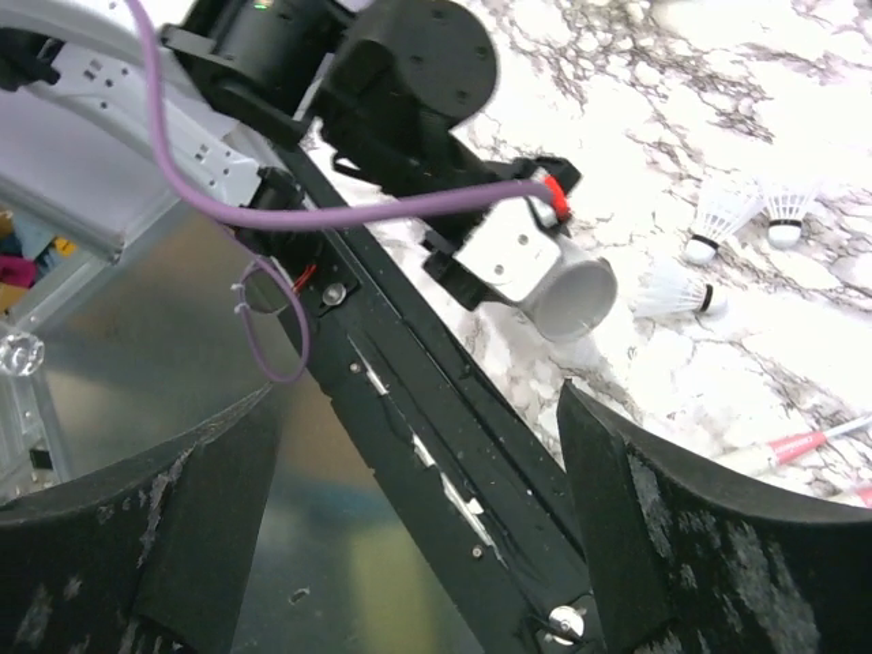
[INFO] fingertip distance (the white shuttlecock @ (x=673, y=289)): 40.0 centimeters
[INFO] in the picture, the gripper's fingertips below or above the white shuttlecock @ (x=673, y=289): below
